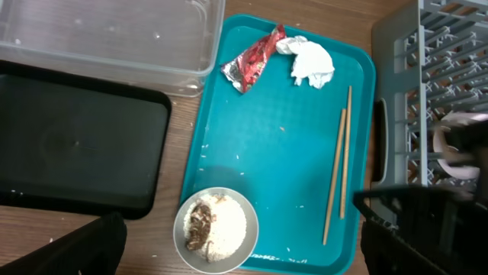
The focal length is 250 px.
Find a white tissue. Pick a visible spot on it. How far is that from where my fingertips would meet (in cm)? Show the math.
Where the fingertips would meet: pixel (242, 226), depth ≈ 9.5 cm
White tissue: pixel (313, 64), depth ≈ 41.5 cm
Forward = object depth - fingertip depth = 41.5 - 9.5 = 32.0 cm
Right of the fingertips ≈ 11.5 cm
Down from the fingertips ≈ -15.7 cm
Straight-line distance = √(forward² + right² + down²) = √(32.0² + 11.5² + (-15.7)²) = 37.5 cm
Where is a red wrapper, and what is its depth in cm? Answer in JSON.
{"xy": [242, 69], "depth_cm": 40.1}
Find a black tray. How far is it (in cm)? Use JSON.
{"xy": [84, 124], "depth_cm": 37.0}
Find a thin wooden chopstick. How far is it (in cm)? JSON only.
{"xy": [343, 113], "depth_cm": 45.5}
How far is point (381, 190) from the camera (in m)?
0.244
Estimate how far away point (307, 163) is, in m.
0.432
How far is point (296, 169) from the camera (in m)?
0.427
